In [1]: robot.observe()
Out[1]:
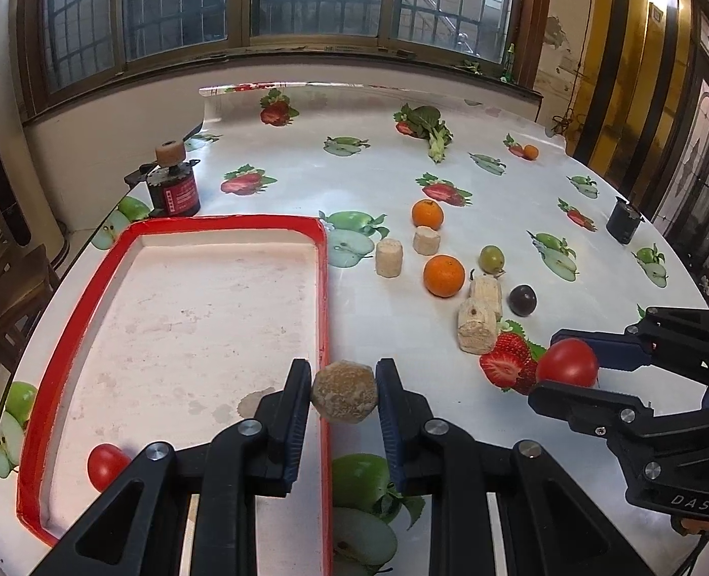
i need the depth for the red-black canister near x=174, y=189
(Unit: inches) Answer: 11.3 in
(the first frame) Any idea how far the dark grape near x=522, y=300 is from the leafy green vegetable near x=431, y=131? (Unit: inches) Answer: 15.8 in
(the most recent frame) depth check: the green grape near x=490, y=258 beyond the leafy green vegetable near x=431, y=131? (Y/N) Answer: N
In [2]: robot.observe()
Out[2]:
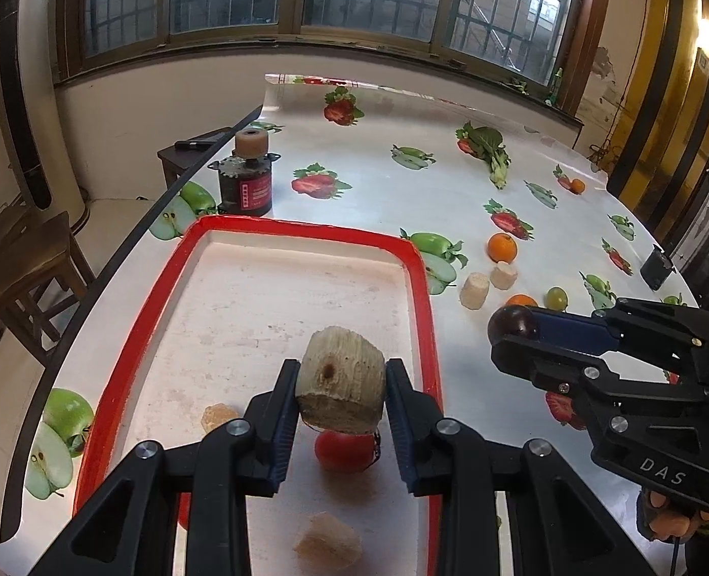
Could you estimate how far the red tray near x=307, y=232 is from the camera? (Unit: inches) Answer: 10.9 in
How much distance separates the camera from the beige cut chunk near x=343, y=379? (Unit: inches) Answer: 3.9 in
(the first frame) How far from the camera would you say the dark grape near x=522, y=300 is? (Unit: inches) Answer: 9.9 in
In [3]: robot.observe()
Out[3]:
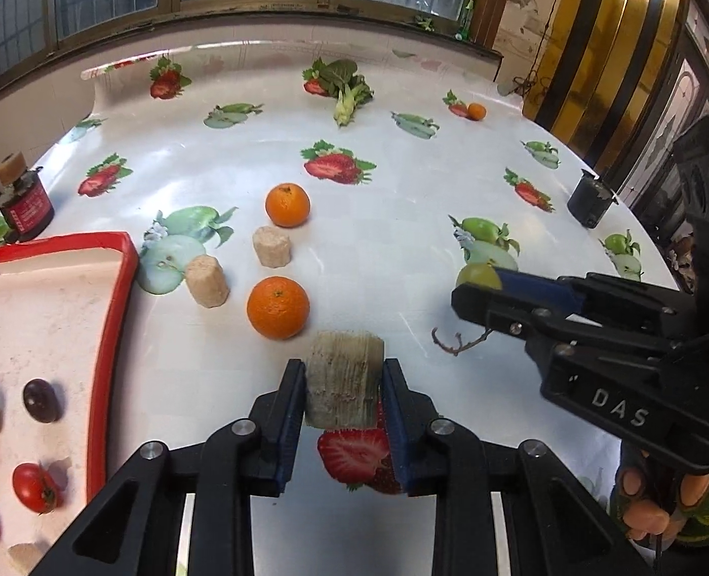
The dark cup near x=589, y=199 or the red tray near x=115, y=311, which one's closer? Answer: The red tray
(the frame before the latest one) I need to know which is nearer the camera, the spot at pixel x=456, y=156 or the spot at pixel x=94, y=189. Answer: The spot at pixel x=456, y=156
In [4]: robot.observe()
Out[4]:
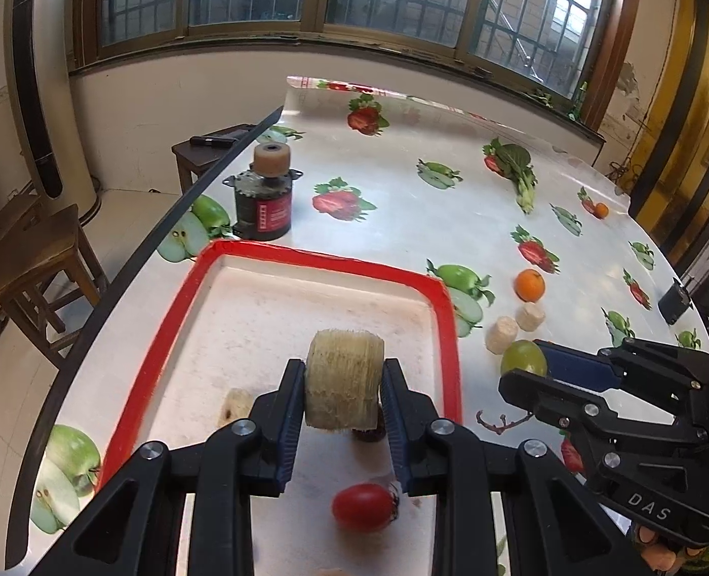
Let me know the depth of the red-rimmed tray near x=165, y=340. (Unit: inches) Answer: 7.3 in
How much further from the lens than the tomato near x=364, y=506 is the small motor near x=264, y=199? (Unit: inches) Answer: 4.9 in
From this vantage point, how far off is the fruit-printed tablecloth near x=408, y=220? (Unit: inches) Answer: 14.3 in
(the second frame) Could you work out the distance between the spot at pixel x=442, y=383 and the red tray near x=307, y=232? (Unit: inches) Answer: 6.8 in
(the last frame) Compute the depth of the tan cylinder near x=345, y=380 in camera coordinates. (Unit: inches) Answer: 4.2 in
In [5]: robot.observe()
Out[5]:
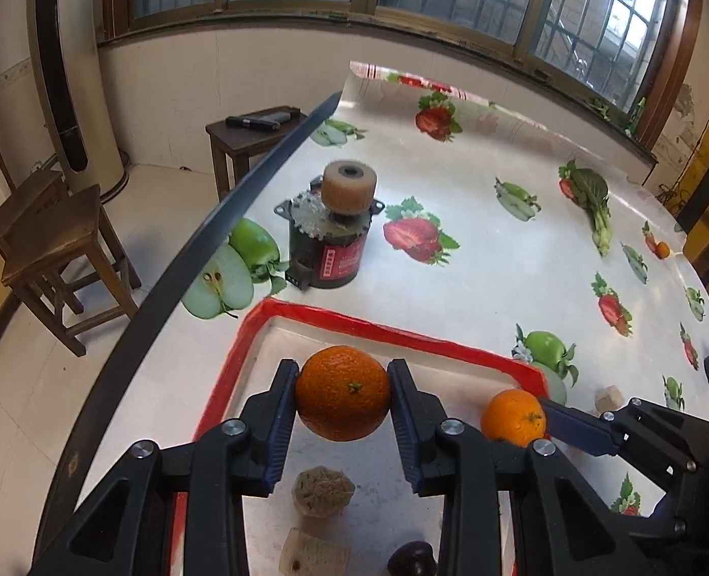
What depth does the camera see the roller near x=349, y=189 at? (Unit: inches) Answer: 7.0 in
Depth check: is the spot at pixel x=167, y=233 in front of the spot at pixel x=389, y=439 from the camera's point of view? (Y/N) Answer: N
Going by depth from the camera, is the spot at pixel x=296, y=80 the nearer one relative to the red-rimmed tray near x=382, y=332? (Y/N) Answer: N
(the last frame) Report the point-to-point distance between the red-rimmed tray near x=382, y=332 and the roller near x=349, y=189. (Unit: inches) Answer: 3.5 in
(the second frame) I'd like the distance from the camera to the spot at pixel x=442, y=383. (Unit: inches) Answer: 8.8 in
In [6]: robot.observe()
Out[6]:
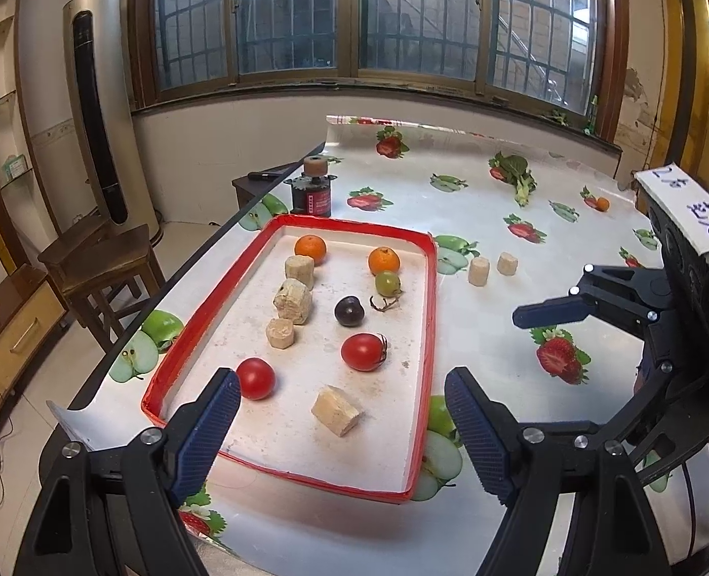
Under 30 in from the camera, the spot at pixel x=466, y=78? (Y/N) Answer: N
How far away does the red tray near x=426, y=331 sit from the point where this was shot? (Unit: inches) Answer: 10.9 in
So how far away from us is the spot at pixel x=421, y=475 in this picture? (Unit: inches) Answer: 7.6 in
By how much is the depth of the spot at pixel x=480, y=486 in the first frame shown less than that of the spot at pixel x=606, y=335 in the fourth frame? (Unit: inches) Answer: 9.5 in
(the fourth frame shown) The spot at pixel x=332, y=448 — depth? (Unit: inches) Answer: 7.2 in
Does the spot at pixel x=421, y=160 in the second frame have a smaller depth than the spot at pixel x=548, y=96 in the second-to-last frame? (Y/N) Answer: Y
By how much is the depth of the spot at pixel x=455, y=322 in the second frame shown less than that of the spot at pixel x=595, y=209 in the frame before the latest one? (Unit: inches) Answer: 4.8 in
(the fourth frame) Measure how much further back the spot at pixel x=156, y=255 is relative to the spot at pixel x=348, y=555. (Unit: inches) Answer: 3.9 in
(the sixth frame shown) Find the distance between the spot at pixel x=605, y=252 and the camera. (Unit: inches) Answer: 17.1 in
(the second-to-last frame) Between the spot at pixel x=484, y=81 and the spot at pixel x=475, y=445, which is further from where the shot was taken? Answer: The spot at pixel x=484, y=81
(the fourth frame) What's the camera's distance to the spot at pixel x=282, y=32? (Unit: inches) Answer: 38.2 in
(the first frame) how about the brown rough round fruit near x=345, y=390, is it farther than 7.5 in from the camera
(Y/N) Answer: N
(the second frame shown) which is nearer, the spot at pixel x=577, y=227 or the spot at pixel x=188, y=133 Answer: The spot at pixel x=577, y=227
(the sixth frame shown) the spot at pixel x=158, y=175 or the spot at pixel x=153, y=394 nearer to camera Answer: The spot at pixel x=153, y=394
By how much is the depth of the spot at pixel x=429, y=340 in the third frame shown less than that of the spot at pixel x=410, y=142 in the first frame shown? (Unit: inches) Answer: 13.1 in
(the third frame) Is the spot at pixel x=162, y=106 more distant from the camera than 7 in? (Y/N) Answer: Y
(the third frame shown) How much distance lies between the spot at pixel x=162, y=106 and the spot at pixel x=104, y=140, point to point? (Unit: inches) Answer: 4.5 in
